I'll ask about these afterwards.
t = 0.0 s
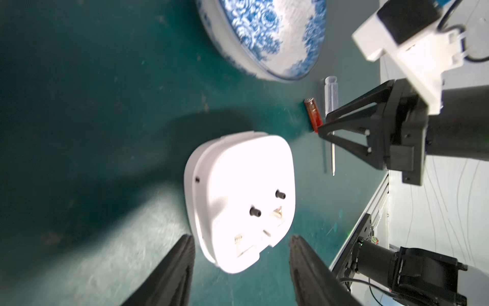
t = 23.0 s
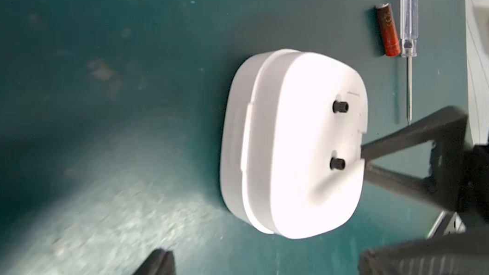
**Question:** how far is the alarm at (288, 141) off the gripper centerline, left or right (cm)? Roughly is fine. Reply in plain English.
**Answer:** Just about 1 centimetre to the right.

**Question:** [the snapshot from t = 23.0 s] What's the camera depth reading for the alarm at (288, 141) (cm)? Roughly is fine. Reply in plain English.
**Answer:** 15 centimetres from the camera.

